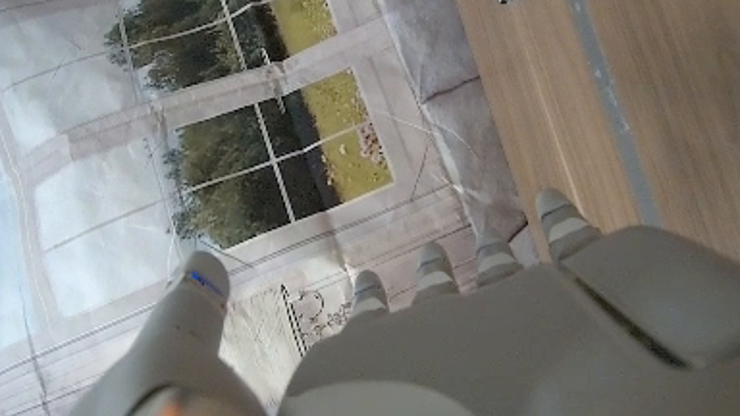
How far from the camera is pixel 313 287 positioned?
1.596 ft

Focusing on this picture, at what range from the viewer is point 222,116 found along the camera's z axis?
0.517 meters

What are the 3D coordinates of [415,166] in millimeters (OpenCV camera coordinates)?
(54, -46, 511)

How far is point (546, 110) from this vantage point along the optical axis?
13.70 inches

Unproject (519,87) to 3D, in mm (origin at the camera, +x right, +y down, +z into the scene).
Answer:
(138, -103, 394)

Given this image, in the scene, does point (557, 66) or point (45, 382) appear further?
point (45, 382)

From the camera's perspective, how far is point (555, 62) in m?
0.305

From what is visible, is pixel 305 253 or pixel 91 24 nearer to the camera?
pixel 305 253

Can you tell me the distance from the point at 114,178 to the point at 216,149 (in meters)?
0.117

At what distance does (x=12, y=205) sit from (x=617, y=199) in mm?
649

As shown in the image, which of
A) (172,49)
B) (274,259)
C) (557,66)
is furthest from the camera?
(172,49)

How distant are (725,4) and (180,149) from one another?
49.7 cm

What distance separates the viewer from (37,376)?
50.9 cm

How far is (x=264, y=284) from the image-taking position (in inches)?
19.13

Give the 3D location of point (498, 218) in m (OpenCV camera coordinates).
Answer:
(0.153, 0.011, 0.512)

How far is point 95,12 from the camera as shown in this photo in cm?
54.3

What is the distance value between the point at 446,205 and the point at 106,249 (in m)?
0.392

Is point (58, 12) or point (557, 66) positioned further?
point (58, 12)

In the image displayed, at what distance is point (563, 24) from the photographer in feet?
0.909

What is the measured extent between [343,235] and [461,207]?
0.467 ft

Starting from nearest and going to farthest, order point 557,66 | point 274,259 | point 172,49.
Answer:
1. point 557,66
2. point 274,259
3. point 172,49

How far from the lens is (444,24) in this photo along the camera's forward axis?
1.727 feet

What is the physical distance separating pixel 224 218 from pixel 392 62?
0.871 ft
